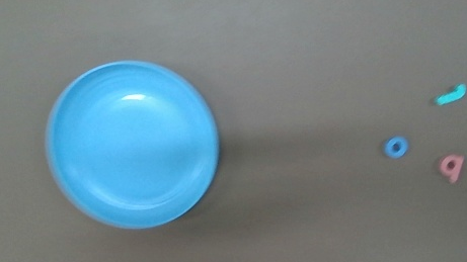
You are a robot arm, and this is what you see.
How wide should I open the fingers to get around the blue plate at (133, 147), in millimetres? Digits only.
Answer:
201
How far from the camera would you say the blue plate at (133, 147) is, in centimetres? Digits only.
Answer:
47.5
